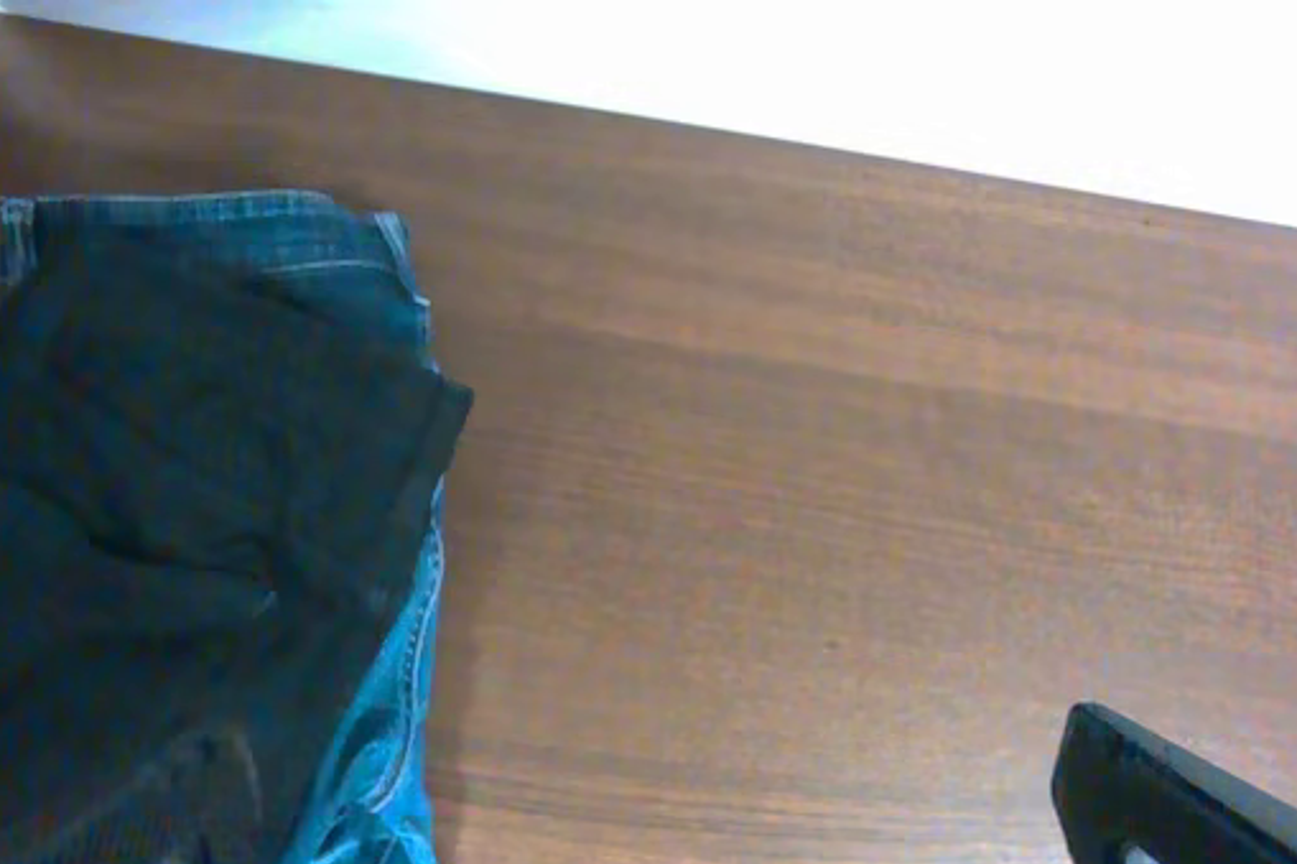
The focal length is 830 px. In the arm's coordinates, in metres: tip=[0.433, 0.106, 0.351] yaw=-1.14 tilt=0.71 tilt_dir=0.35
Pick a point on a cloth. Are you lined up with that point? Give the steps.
Cloth: pixel (103, 607)
Where the gripper would land if lowered straight down: (611, 687)
Gap right in the image ≈ -0.203 m
Gap up in the image ≈ 0.032 m
Image right, in the arm's axes = (cos(yaw), sin(yaw)) = (cos(-1.14), sin(-1.14)) = (0.418, -0.909)
Image up, in the arm's axes = (-sin(yaw), cos(yaw)) = (0.909, 0.418)
Move = gap right × image right + gap up × image up = -0.203 × (0.418, -0.909) + 0.032 × (0.909, 0.418) = (-0.056, 0.198) m
Goal = tip + move = (0.433, 0.106) + (-0.056, 0.198) = (0.377, 0.304) m
Distance to move = √((-0.056)² + 0.198²) = 0.206 m
Lined up (within 0.02 m)? 0.206 ≥ 0.02, so no
